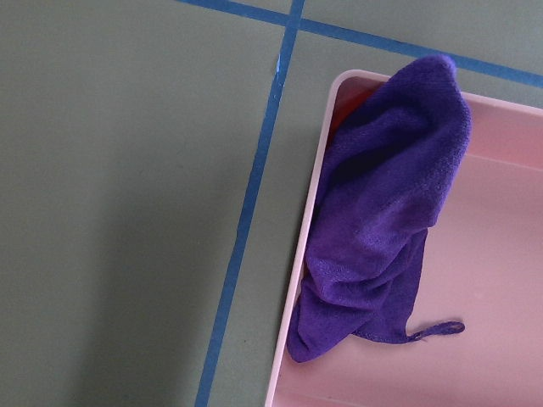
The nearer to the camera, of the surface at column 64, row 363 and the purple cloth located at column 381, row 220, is the purple cloth located at column 381, row 220.
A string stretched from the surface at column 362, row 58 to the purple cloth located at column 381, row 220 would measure 0.16 m.
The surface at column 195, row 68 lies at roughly 0.33 m from the camera.
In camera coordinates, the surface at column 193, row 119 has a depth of 0.33 m.
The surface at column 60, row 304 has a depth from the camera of 0.33 m.
